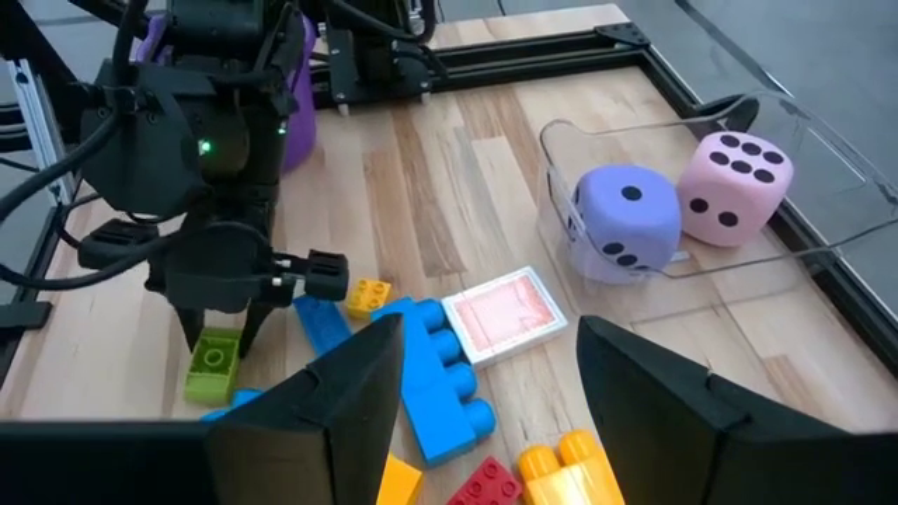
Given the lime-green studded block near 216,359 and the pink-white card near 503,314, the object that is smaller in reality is the lime-green studded block.
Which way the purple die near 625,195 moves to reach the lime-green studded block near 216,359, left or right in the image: left.
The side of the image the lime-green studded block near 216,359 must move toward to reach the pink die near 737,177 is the right.
